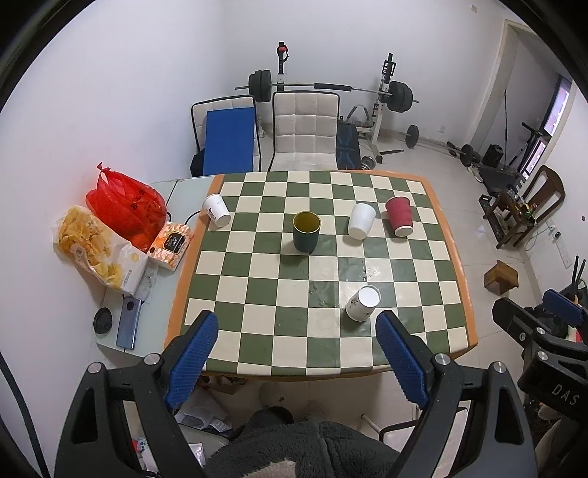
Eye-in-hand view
Using depth, how far is the spot at <207, 139> from the spot at <228, 285>?
About 99.1cm.
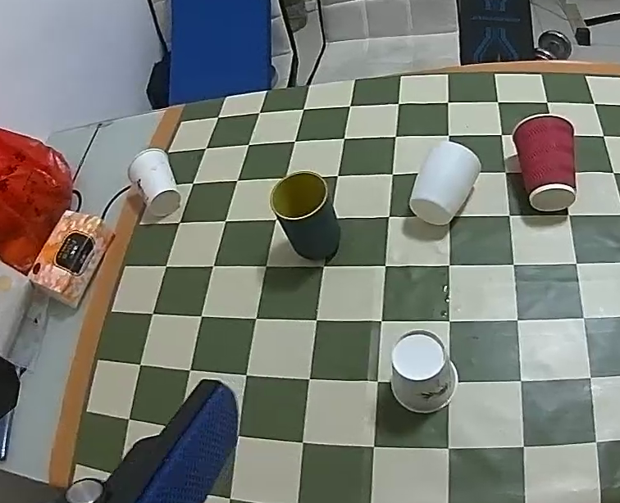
Using depth, how far is the spot at <125, 213> from the spot at <207, 142>?
About 19.0cm.
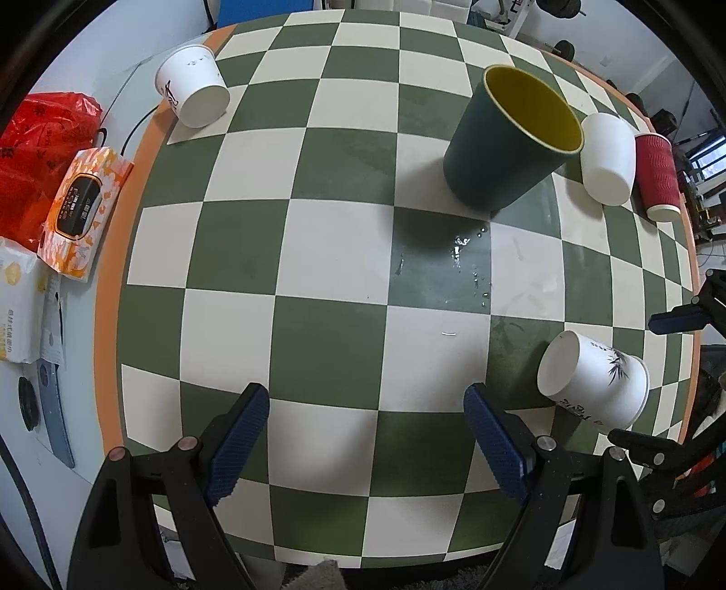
Using depth, how far is the spot at <553, 110> from the spot at <390, 440>?
About 26.0cm.
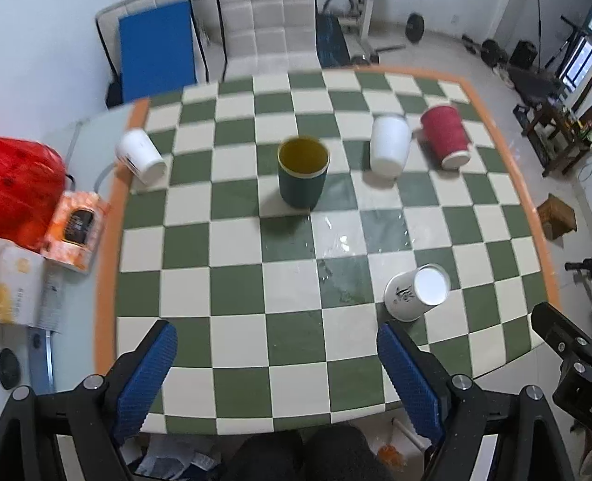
Using depth, how far is the spot at <179, 60> from the spot at <218, 196>?
About 77.7cm.
